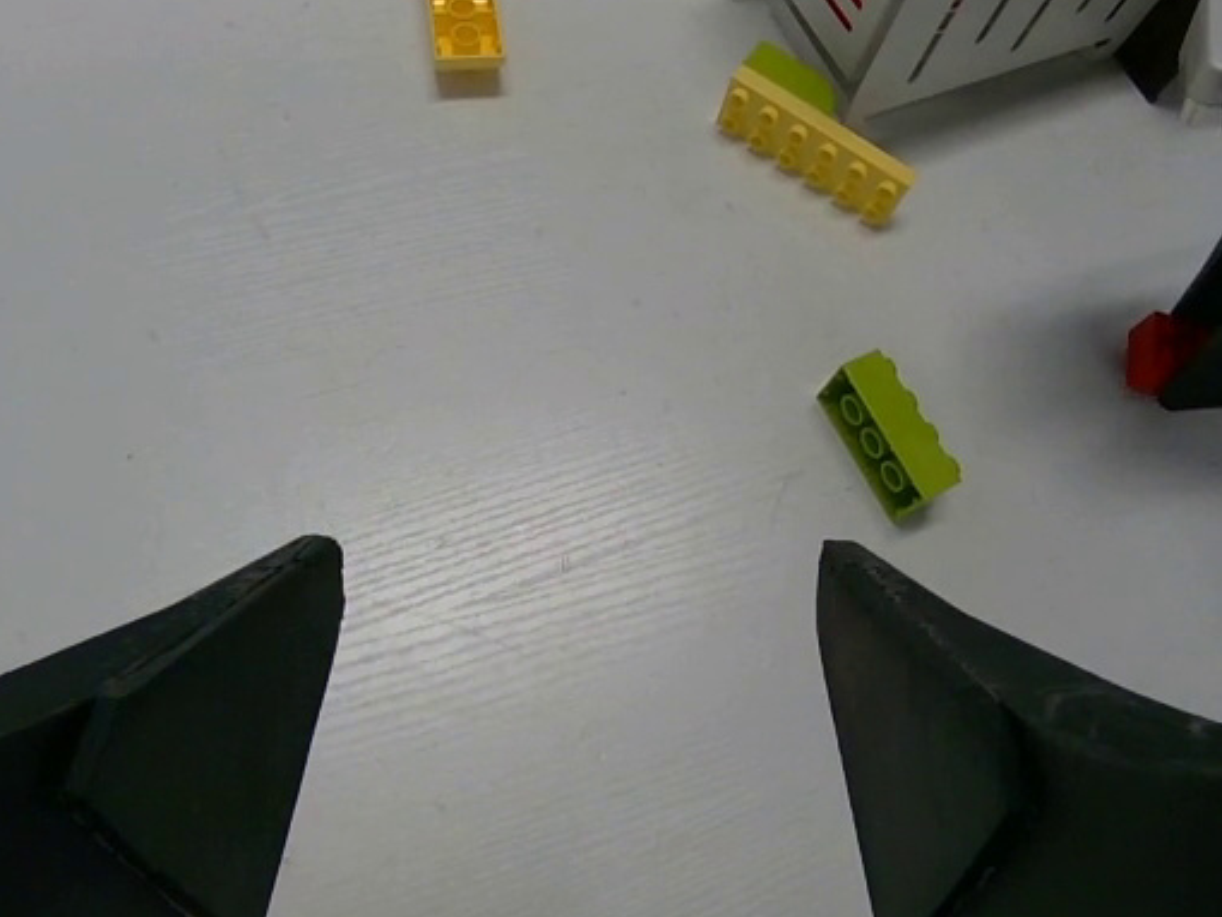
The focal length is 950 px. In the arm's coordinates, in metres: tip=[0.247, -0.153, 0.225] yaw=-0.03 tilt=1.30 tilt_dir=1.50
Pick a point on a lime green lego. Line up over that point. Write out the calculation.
Lime green lego: pixel (901, 457)
Spot straight below the gripper: (502, 732)
Error right in the picture: about 0.150 m
Error up in the picture: about 0.105 m
Picture right, in the arm's axes = (cos(yaw), sin(yaw)) = (cos(-0.03), sin(-0.03)) = (1.000, -0.030)
Picture up, in the arm's axes = (-sin(yaw), cos(yaw)) = (0.030, 1.000)
Move = error right * picture right + error up * picture up = 0.150 * (1.000, -0.030) + 0.105 * (0.030, 1.000) = (0.153, 0.100) m
Target = tip + move = (0.247, -0.153) + (0.153, 0.100) = (0.400, -0.053) m
Distance to move = sqrt(0.153^2 + 0.100^2) = 0.183 m
Already lined up (within 0.02 m)? 0.183 >= 0.02, so no
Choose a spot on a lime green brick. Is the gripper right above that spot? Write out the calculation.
Lime green brick: pixel (779, 66)
Spot straight below the gripper: (502, 732)
Error right in the picture: about 0.109 m
Error up in the picture: about 0.294 m
Picture right, in the arm's axes = (cos(yaw), sin(yaw)) = (cos(-0.03), sin(-0.03)) = (1.000, -0.030)
Picture up, in the arm's axes = (-sin(yaw), cos(yaw)) = (0.030, 1.000)
Move = error right * picture right + error up * picture up = 0.109 * (1.000, -0.030) + 0.294 * (0.030, 1.000) = (0.118, 0.291) m
Target = tip + move = (0.247, -0.153) + (0.118, 0.291) = (0.365, 0.138) m
Distance to move = sqrt(0.118^2 + 0.291^2) = 0.314 m
Lined up (within 0.02 m)? 0.314 >= 0.02, so no
